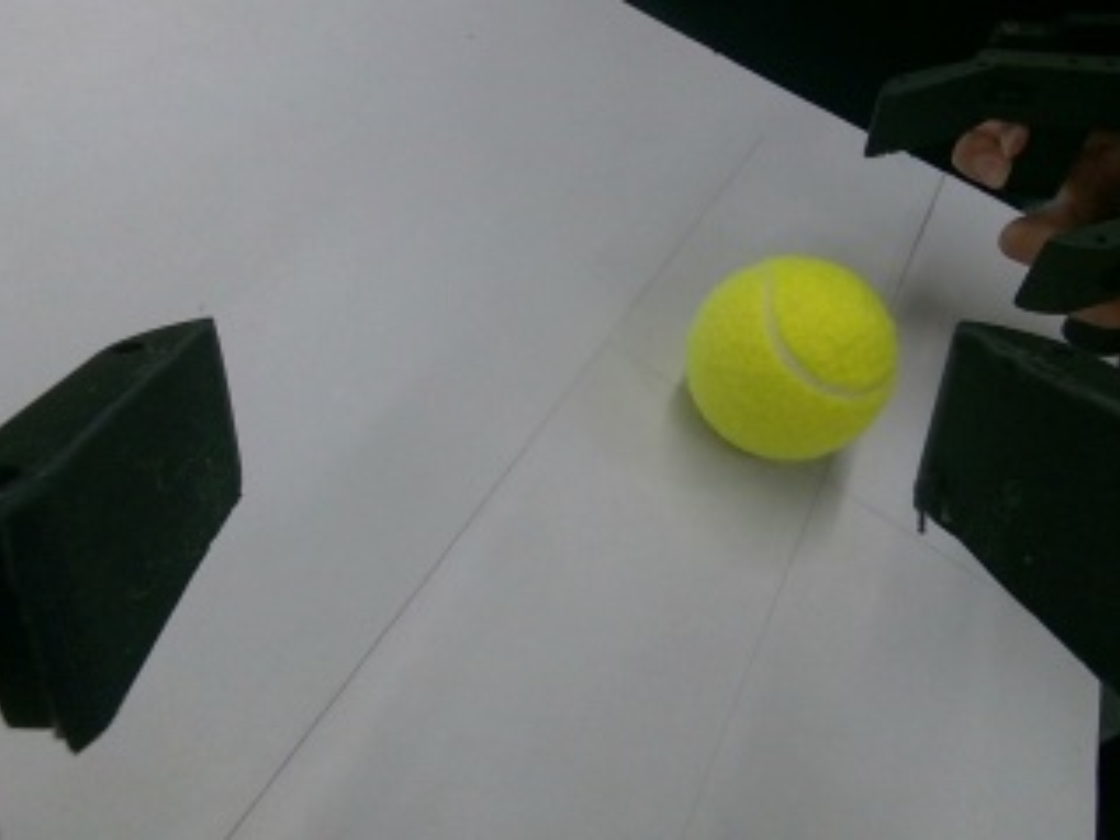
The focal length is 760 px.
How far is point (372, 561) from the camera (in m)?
0.21
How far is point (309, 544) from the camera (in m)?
0.21
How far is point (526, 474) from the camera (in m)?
0.24
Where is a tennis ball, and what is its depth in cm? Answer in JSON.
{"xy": [792, 341], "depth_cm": 22.2}
